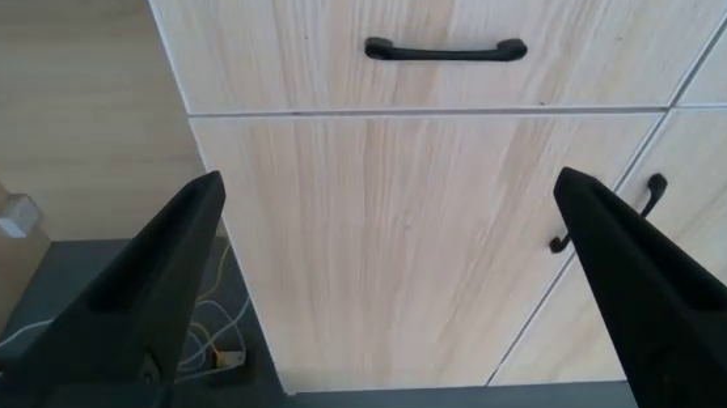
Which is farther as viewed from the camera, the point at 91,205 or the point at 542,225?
the point at 91,205

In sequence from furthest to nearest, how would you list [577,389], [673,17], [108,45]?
[577,389] > [108,45] > [673,17]

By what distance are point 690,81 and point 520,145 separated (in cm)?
16.8

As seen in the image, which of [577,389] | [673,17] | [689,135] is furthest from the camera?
[577,389]

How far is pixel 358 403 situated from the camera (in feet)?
3.352

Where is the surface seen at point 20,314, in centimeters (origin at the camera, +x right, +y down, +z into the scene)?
(-90.4, 29.2, 113.3)

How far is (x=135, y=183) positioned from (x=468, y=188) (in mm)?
947

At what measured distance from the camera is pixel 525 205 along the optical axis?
1.747 ft

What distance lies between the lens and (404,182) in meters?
0.479

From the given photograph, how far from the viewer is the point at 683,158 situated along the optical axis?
19.85 inches

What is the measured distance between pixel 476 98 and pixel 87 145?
3.219ft

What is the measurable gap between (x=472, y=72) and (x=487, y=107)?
0.046 meters

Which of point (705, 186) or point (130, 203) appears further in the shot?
point (130, 203)

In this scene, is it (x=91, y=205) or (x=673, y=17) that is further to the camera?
(x=91, y=205)

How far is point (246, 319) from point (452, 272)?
0.688 metres

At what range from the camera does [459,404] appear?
1.015 meters

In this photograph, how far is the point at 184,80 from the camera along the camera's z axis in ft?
1.185

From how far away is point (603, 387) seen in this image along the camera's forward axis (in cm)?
103.7

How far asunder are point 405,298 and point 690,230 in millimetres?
432

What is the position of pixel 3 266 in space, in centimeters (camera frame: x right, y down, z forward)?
(-91.8, 15.9, 109.5)

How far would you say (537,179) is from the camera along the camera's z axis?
0.498 meters

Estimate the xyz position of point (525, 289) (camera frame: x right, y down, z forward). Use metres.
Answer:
(0.265, 0.139, 0.700)

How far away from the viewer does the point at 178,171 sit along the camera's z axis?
3.610 feet
